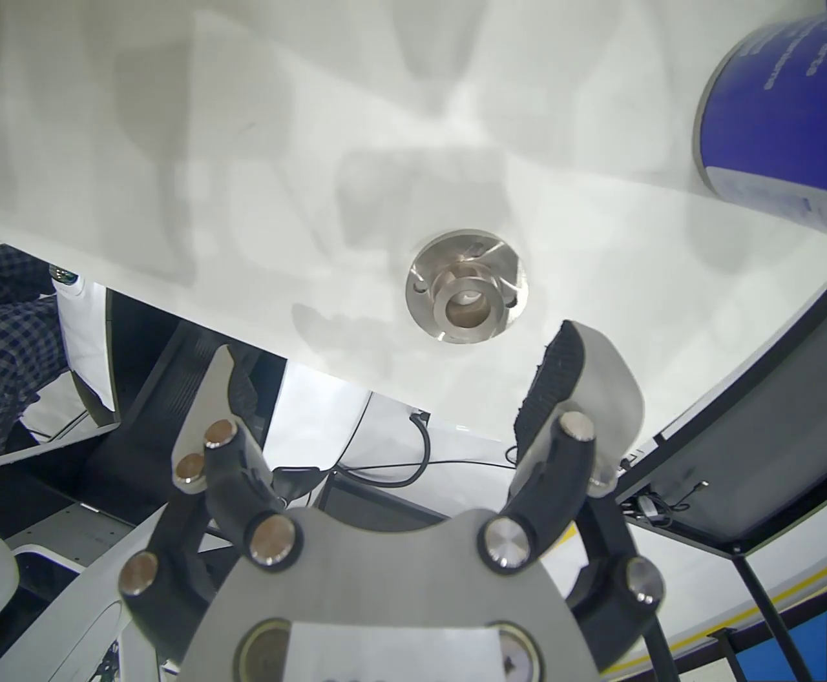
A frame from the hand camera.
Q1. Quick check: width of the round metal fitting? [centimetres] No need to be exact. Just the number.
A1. 6

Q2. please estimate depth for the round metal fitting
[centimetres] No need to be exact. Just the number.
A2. 13

